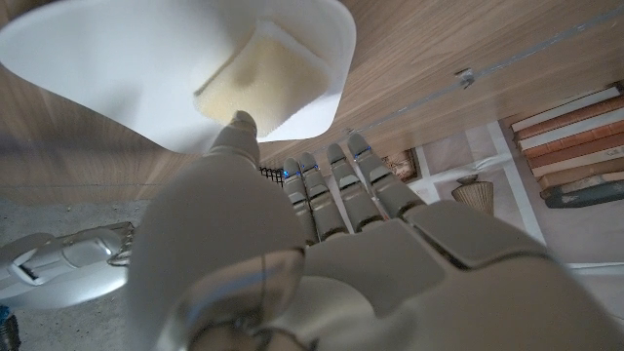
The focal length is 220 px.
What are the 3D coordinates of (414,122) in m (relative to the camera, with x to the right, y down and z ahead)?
(0.188, -0.095, 0.379)

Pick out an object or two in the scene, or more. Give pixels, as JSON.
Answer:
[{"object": "sponge", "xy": [261, 72]}, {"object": "plate", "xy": [118, 68]}]

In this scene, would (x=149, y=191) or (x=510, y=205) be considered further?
(x=149, y=191)

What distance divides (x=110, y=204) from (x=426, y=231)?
82.0cm

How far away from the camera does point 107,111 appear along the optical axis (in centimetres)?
18.4

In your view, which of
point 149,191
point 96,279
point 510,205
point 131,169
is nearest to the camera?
point 96,279

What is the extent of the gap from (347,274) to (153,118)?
0.235 meters

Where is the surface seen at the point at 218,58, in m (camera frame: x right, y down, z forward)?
(-0.064, -0.082, 0.158)

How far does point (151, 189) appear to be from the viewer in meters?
0.558

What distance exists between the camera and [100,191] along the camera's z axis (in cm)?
49.6

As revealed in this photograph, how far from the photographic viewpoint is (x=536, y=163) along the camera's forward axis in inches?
15.77

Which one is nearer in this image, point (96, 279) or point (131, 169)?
point (96, 279)

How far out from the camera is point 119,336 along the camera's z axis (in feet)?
1.927

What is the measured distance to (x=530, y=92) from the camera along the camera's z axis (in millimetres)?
329

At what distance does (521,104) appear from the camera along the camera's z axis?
373mm

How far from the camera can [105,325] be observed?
57.5cm

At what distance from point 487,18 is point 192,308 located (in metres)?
0.250

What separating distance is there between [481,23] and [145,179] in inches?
22.63
